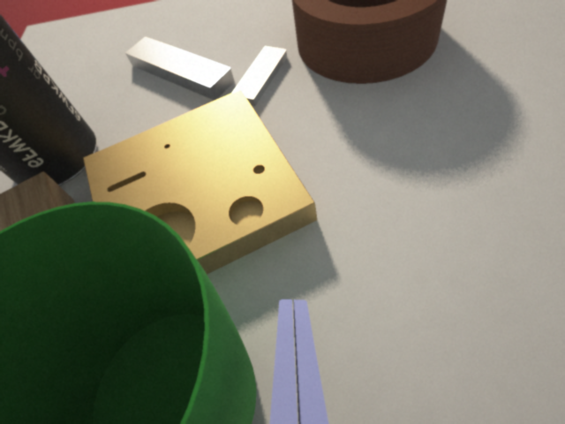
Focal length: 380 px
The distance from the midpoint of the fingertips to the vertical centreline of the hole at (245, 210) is 0.072 meters.
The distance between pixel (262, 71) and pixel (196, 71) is 0.053 meters.
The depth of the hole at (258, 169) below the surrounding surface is 0.004 meters.
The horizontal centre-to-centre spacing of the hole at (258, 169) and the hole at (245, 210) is 0.030 meters.
